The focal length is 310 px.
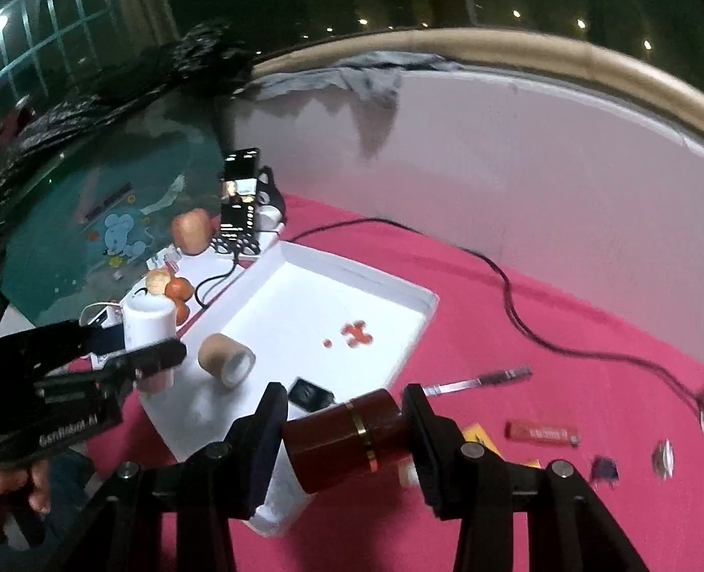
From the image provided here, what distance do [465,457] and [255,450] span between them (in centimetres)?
5.7

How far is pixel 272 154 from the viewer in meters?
0.57

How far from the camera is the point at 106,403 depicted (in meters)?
0.10

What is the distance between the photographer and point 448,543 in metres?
0.20

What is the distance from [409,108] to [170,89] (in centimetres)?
39.1

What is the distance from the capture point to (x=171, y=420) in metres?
0.32

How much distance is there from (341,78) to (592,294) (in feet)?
1.44

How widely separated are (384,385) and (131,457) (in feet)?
1.13

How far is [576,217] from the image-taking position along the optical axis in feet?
0.95

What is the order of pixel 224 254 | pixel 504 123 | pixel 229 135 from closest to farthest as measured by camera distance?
pixel 504 123, pixel 224 254, pixel 229 135

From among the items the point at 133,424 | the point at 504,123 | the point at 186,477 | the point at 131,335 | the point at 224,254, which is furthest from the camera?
the point at 224,254

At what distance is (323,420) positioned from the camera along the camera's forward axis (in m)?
0.10

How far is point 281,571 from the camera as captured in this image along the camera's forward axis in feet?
0.64

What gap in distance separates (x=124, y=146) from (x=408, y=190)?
49.9 centimetres

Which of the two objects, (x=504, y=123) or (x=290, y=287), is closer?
(x=504, y=123)

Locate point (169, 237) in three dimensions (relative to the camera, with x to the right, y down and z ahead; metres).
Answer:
(-0.372, -0.106, 0.563)

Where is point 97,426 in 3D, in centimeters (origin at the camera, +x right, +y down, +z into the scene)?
(-11.4, 6.1, 9.5)

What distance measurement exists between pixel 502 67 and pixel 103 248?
26.84 inches

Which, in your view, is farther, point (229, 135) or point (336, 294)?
point (229, 135)

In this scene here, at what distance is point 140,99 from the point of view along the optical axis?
35.5 centimetres

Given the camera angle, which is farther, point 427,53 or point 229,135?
point 229,135

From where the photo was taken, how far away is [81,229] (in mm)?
398

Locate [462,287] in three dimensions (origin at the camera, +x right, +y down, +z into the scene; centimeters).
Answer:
(14.3, 0.1, 39.1)
